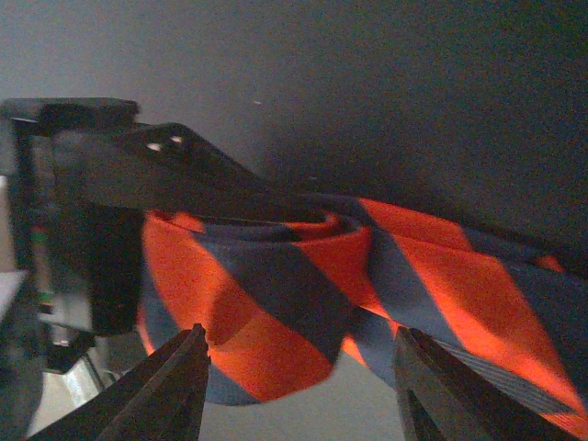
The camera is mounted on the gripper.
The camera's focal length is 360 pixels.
Where do I need to move, side to side and up and down, to be pointing at the cloth @ [285, 296]? Round it. Use a full sentence.
Relative to where the gripper currently aims, the cloth @ [285, 296] lies 0cm left and 1cm up.

What's the forward offset of the cloth @ [285, 296] from the fingertips along the tool axis? Round it. Use a full sentence.
Projected onto the approach axis, the distance from the fingertips to the cloth @ [285, 296] comes to 1cm.

